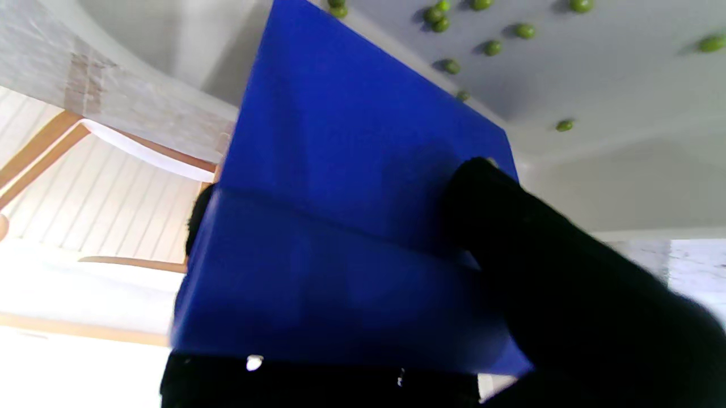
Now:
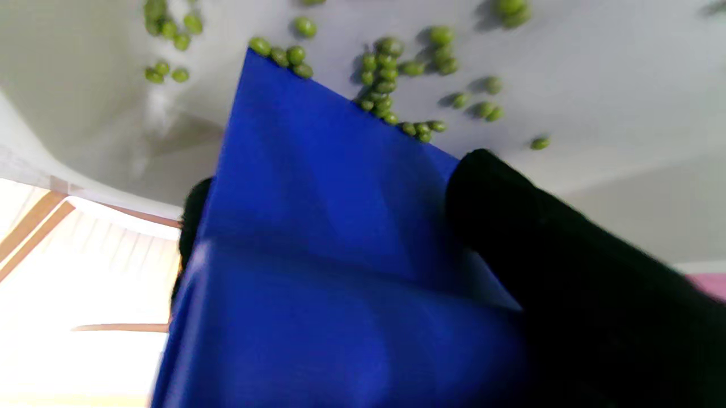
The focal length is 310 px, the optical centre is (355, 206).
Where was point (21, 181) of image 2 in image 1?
[33, 94]
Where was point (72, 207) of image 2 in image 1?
[87, 131]
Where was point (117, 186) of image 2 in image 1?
[142, 55]
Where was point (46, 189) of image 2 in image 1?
[60, 108]
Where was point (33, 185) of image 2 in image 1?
[46, 101]
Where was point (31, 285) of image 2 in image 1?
[41, 207]
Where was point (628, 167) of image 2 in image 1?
out of view
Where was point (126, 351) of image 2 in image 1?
[137, 287]
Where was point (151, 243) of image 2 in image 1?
[169, 178]
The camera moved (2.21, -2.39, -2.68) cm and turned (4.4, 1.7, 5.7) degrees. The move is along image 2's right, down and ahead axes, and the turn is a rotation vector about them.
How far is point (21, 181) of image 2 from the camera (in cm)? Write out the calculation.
In image 1: (33, 94)
Lens distortion: too large to triangulate
Depth ~ 27.8 cm
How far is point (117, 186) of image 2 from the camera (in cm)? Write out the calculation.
In image 1: (142, 55)
Lens distortion: small
Without the rotation = (142, 55) rotated by (-4.4, -1.7, -5.7) degrees = (122, 102)
Shift in y = 102 - 186 = -84 px
Pixels from centre = 102 - 206 = -104 px
Depth = (focal length * move down - pixels from centre * move ahead) / shift = (310 * (-2.39) - (-104) * (-2.68)) / (-84) = (-740.9 - 278.72) / (-84) = -1019.62 / (-84) = 12.1 cm
